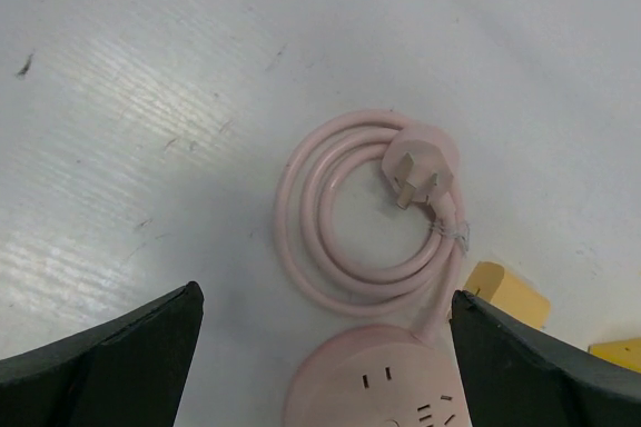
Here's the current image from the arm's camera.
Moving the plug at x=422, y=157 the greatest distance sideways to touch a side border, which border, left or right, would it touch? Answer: Left.
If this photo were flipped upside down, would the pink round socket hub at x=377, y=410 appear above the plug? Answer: Yes.
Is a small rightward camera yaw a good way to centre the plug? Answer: Yes.
